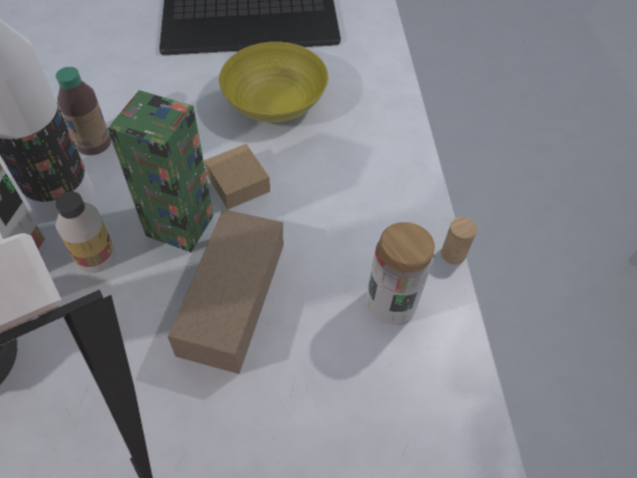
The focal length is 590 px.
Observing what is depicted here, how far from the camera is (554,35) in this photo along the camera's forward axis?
2421 mm

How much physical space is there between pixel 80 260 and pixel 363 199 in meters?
0.378

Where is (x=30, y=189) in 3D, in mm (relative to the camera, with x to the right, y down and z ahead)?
(-364, -63, 724)

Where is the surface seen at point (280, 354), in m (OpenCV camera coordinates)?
(-0.044, 0.132, 0.680)

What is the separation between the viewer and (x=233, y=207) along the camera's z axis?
0.798m

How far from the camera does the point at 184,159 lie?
0.649m

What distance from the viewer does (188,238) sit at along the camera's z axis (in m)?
0.732

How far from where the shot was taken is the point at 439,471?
0.615 meters

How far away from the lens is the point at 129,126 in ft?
1.992

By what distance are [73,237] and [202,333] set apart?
0.632 feet

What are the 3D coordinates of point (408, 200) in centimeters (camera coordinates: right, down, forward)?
(12.1, -5.2, 81.6)

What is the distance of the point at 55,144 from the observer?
27.15 inches

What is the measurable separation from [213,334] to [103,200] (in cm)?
29.3

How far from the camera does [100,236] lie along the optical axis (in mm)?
693

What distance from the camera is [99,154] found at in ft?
2.780
